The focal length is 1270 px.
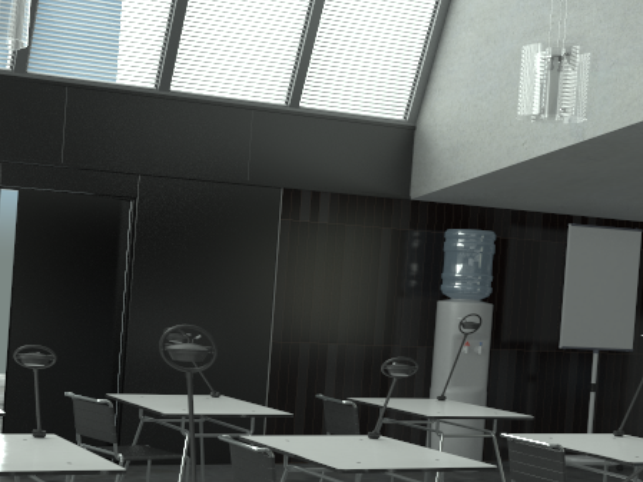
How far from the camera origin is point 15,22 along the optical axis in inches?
205

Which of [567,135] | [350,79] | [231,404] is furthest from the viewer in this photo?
[350,79]

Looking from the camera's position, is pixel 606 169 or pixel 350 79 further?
pixel 350 79

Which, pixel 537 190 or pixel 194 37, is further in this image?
pixel 537 190

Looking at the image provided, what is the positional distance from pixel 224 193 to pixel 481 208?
2.16 metres

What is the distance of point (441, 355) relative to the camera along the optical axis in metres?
9.31

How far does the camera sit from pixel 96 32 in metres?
8.30

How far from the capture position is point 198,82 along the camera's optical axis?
8.77 m

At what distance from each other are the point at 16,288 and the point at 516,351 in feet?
13.4

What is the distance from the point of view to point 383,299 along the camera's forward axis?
31.0 ft

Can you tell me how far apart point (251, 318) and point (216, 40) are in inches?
76.3

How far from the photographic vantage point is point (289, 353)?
9078 mm

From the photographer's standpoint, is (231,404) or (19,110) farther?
(19,110)

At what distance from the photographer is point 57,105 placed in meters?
8.28

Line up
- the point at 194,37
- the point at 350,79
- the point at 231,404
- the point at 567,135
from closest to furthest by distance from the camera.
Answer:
the point at 231,404
the point at 567,135
the point at 194,37
the point at 350,79

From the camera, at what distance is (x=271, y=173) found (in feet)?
29.5

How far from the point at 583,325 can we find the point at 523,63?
3.69 meters

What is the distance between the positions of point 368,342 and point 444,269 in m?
0.78

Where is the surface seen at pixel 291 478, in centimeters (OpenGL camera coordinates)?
(-20, -159, -843)

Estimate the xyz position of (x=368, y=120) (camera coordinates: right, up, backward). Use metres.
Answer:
(0.34, 0.88, -9.38)

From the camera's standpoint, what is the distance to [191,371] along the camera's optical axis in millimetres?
3239

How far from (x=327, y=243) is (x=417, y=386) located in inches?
52.6

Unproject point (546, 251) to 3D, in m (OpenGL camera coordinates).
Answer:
(1.78, -0.08, -10.15)
